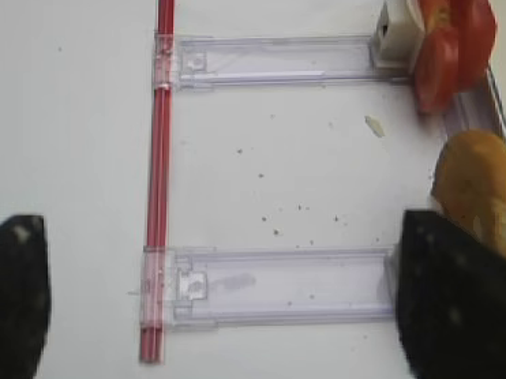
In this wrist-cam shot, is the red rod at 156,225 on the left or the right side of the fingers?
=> To reach the red rod at 156,225, the hand has to go left.
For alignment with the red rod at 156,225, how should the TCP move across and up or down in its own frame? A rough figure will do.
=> In the gripper's frame, pointing the fingers straight at the red rod at 156,225 calls for a shift of 3 cm to the left and 12 cm down.
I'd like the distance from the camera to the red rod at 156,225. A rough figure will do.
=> The red rod at 156,225 appears at a camera distance of 35 cm.
